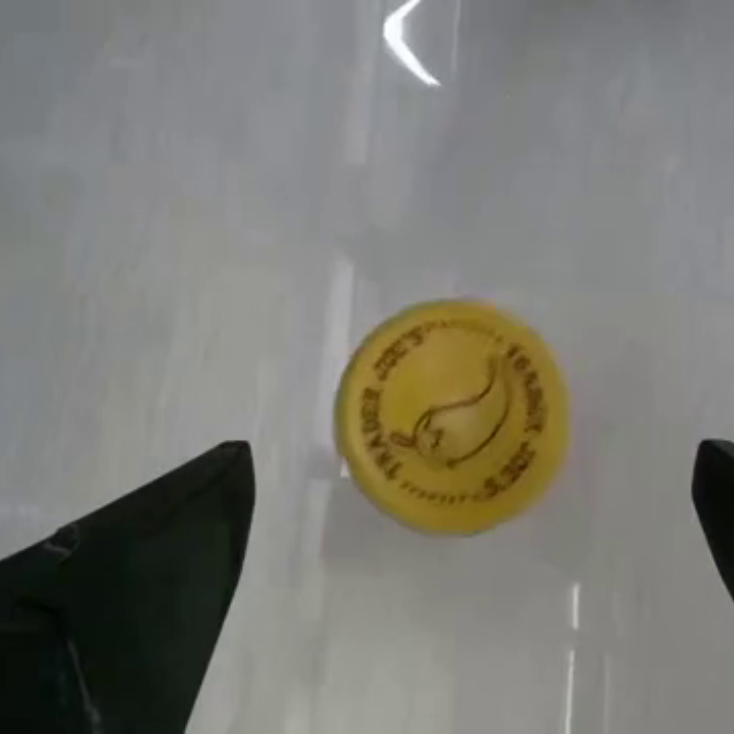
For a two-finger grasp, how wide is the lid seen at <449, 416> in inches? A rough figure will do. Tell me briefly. Best guess: 2 inches.
